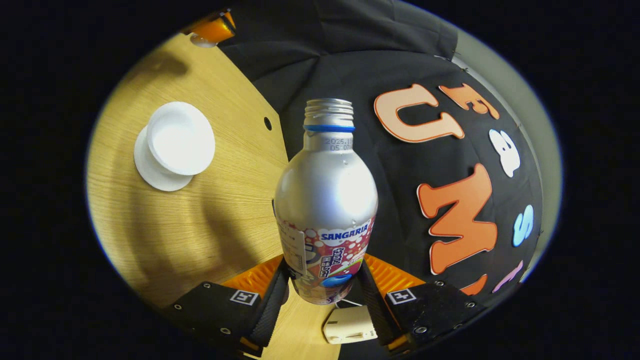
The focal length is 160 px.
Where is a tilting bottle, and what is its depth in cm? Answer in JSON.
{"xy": [326, 200], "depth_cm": 7.5}
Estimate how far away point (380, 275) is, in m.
0.095
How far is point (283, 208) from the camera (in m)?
0.083
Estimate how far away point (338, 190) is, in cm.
7.6
